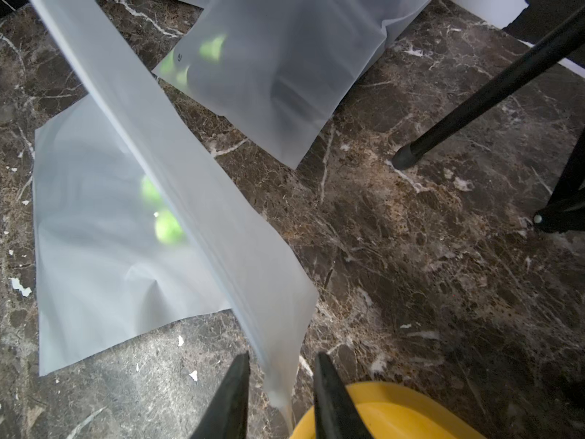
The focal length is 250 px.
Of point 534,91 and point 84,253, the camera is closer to point 84,253.
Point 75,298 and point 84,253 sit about 4.0 cm from each other.
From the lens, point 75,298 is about 21.6 cm away.
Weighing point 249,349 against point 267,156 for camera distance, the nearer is point 249,349.
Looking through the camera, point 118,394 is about 18.8 cm away.
